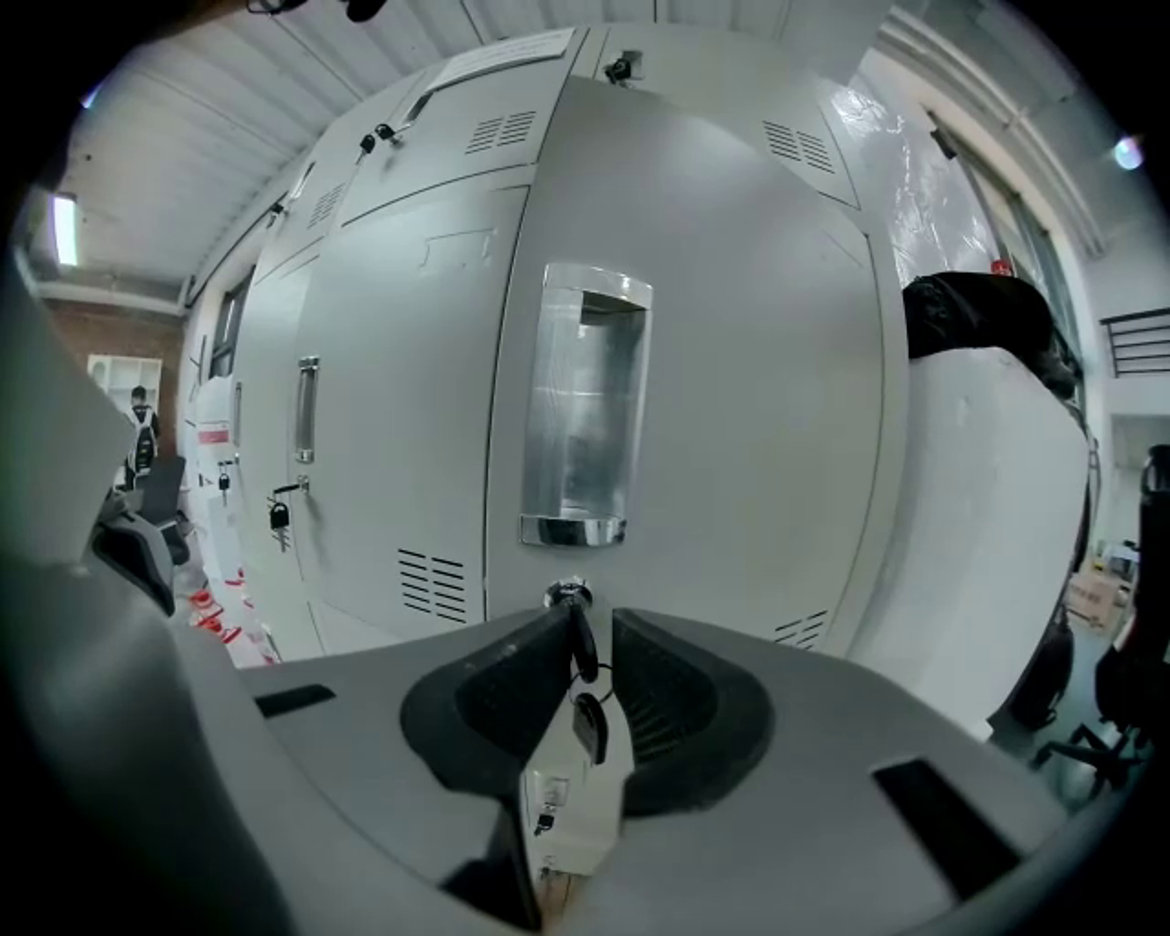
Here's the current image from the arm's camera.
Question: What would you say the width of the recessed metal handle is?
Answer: 0.077 m

